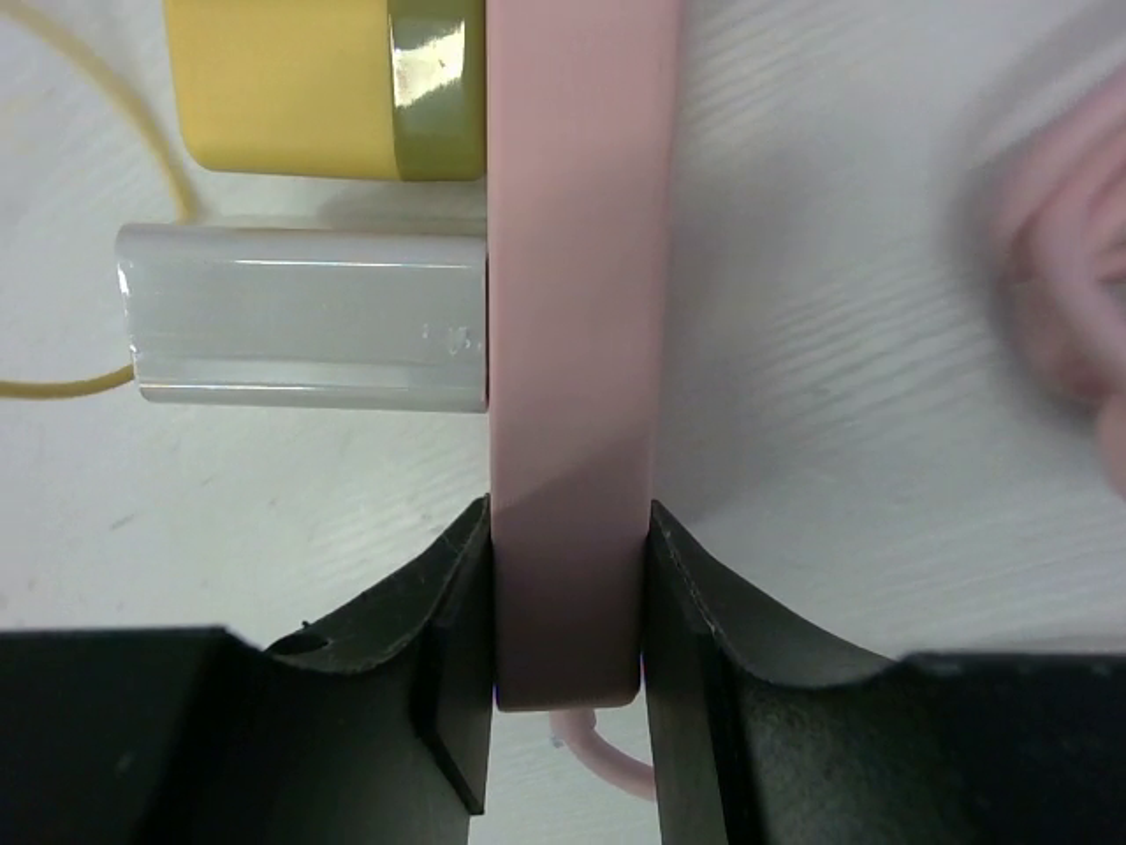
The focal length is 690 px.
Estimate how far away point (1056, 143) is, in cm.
12.7
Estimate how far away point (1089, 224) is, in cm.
12.9
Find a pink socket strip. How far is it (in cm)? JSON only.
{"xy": [581, 69], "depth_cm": 9.9}
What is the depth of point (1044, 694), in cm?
3.3
